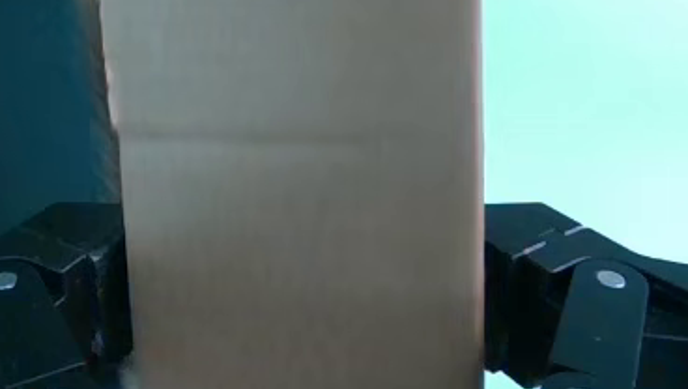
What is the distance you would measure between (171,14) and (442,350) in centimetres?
6.5

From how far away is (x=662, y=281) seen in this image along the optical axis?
12.6cm

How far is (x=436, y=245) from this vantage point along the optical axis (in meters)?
0.124

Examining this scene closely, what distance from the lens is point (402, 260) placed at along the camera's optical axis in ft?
0.410

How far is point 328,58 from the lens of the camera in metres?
0.116

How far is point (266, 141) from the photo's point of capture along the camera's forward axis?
121mm

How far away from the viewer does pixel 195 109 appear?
4.73 inches

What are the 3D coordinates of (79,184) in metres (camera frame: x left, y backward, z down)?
(0.174, -0.516, -0.007)

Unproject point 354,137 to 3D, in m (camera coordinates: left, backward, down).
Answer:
(-0.001, -0.119, -0.008)

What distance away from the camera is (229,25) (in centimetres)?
11.6

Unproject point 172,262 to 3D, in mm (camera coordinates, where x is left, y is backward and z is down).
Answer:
(28, -129, 11)

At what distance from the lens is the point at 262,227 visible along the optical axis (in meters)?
0.125

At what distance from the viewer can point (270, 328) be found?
13.0cm
